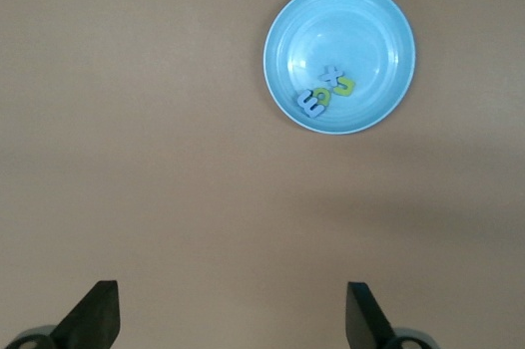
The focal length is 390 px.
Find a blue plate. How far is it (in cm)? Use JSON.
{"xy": [338, 46], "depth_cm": 53.3}
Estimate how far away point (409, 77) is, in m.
0.506
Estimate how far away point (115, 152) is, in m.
0.593
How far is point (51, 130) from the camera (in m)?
0.597
